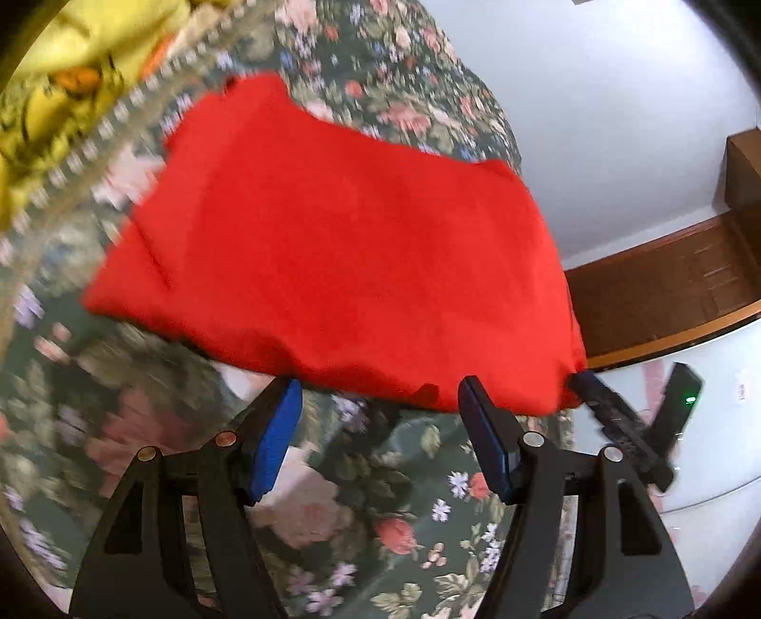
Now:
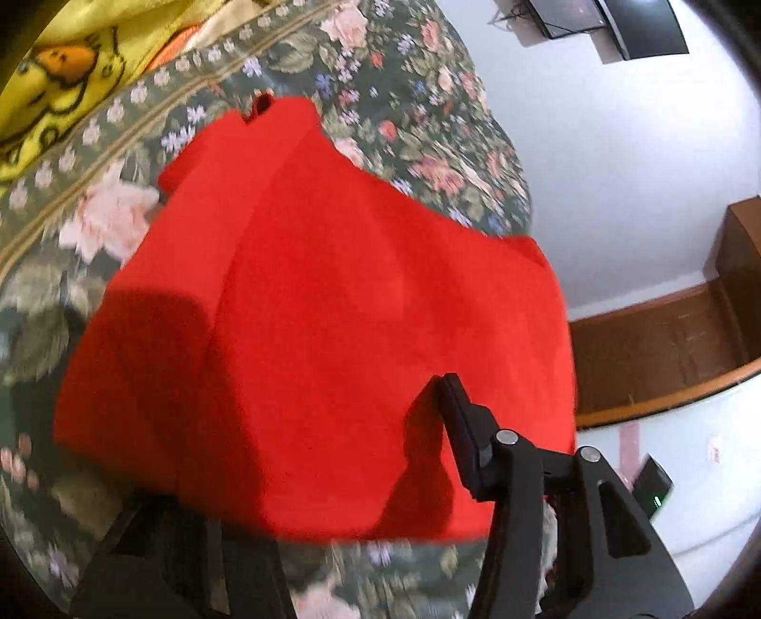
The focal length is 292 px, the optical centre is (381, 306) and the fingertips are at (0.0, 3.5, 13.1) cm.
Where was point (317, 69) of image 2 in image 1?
[279, 51]
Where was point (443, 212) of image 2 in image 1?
[410, 147]
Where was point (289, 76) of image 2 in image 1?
[258, 63]
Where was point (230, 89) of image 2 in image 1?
[209, 81]
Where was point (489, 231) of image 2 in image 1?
[459, 159]
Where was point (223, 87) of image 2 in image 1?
[203, 80]
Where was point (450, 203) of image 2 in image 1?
[419, 140]
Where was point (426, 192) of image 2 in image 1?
[394, 133]
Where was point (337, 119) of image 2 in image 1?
[305, 87]
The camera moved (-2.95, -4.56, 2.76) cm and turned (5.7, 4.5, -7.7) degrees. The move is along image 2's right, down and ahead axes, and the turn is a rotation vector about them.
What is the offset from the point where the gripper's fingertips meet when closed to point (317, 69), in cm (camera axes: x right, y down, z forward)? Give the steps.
Same point in image 1: (279, 51)
Lens distortion: too large to triangulate
Depth by eye: about 18.5 cm
Right of the camera: about -5.5 cm
Down from the camera: about -20.3 cm
From the fingertips = (right, down, depth) - fingertips = (-5.5, -20.3, 18.5) - (0.0, 3.5, 13.1) = (-5.5, -23.8, 5.4) cm
Would the fingertips close on that exact spot? no
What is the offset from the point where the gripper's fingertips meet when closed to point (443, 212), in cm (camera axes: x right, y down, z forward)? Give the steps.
Same point in image 1: (410, 147)
Lens distortion: too large to triangulate
Depth by eye: about 27.9 cm
Right of the camera: about 6.2 cm
Down from the camera: about -9.4 cm
From the fingertips = (right, down, depth) - fingertips = (6.2, -9.4, 27.9) - (0.0, 3.5, 13.1) = (6.2, -12.9, 14.8) cm
Would the fingertips close on that exact spot? no
